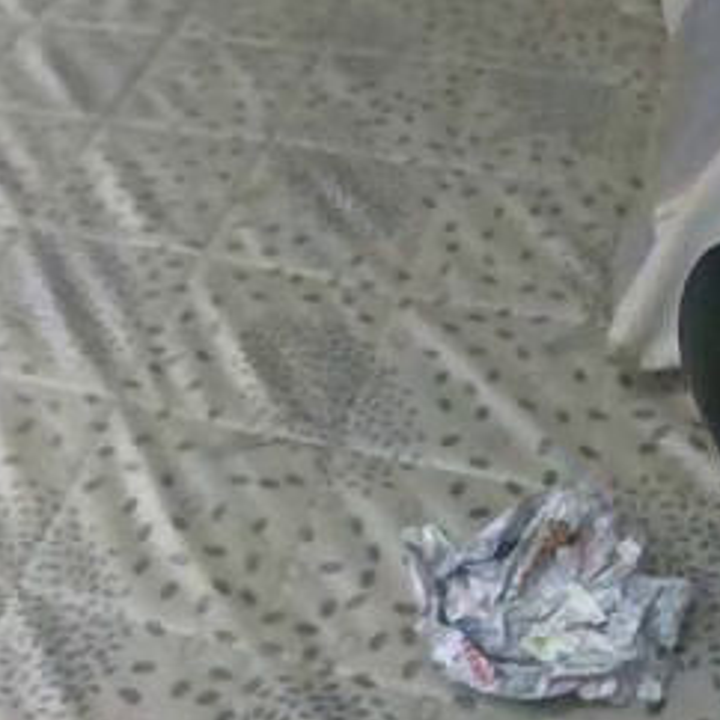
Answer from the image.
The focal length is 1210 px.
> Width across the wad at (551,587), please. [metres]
Looks like 0.094 m.
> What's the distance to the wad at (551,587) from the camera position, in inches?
The wad at (551,587) sits about 16.3 in away.
